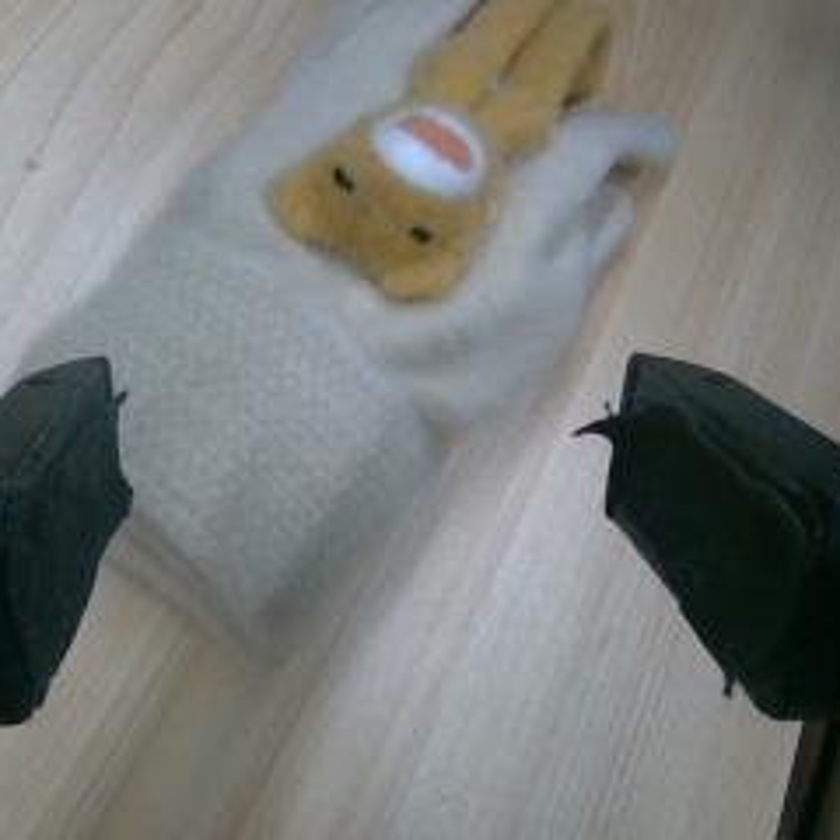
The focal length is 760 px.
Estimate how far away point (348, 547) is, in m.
0.15
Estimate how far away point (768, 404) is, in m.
0.09
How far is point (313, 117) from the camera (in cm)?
17.4
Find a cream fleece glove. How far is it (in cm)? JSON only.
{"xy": [306, 386], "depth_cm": 14.2}
